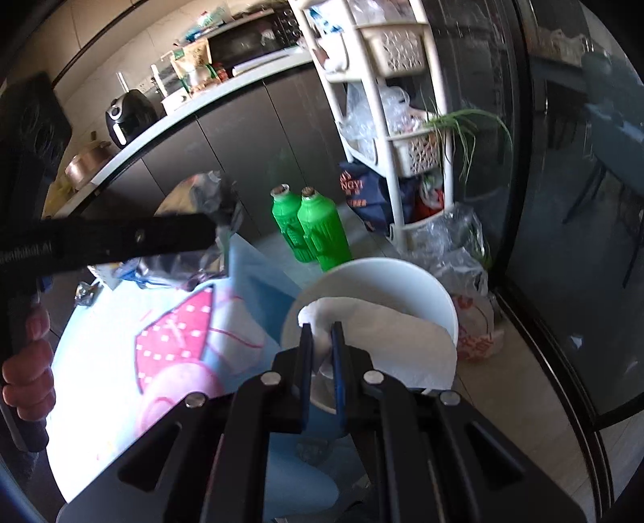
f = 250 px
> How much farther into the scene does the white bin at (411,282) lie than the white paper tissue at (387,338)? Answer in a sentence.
The additional distance from the camera to the white bin at (411,282), beyond the white paper tissue at (387,338), is 17.2cm.
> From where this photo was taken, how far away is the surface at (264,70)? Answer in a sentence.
The range from the camera to the surface at (264,70) is 70.4cm.
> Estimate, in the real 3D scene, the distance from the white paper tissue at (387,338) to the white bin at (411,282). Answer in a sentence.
The white paper tissue at (387,338) and the white bin at (411,282) are 19.0cm apart.
